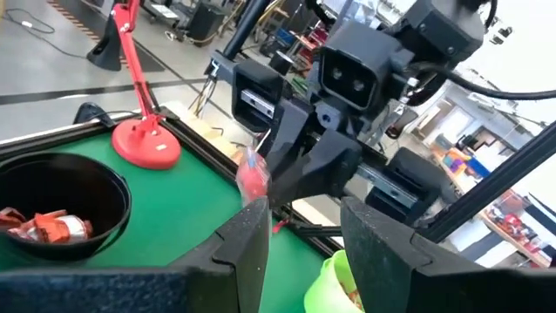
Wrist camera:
In this photo, of the point at <487, 180> and the point at <459, 41>, the more distant one is the point at <487, 180>.
The distance from the camera to the point at <478, 160> is 3.0 meters.
Measured from the camera, the point at <89, 80> sits behind the point at <386, 287> by 2.1 meters.
The point at <40, 49> has a depth from the camera of 2.2 meters.
Looking through the camera, the point at <233, 22> is about 5.4 meters away.
The point at <478, 160> and the point at <459, 41> are 3.4 meters apart.
